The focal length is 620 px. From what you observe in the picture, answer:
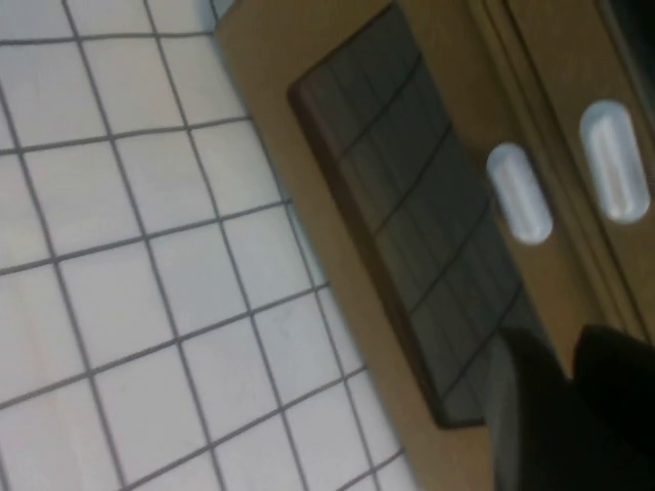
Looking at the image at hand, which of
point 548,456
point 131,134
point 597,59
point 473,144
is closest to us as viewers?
point 548,456

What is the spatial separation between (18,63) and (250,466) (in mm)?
212

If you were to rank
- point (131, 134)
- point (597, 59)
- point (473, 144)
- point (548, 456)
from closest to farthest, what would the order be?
point (548, 456)
point (597, 59)
point (473, 144)
point (131, 134)

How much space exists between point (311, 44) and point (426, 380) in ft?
0.555

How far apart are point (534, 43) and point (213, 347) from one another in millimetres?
190

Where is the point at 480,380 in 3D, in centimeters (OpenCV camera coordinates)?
(7.3, 5.8, 28.2)

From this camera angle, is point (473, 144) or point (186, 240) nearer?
point (473, 144)

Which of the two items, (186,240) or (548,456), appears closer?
(548,456)

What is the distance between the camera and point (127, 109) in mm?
305

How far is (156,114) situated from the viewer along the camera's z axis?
31.3 cm

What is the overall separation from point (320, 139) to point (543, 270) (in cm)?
12.3

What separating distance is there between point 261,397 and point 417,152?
0.139 m

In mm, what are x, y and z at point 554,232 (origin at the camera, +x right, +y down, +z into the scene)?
(91, -8, 240)

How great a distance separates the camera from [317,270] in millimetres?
340

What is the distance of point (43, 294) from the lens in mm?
259

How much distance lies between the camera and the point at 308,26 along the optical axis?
280 mm

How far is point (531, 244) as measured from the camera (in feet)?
0.811

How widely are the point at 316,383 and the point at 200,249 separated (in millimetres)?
92

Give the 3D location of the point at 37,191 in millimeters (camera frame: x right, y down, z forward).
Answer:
(-122, -26, 269)

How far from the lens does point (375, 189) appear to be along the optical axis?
11.52 inches

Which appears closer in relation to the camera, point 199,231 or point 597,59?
point 597,59

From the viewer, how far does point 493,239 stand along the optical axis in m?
0.258

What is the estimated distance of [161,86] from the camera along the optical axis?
0.319 m
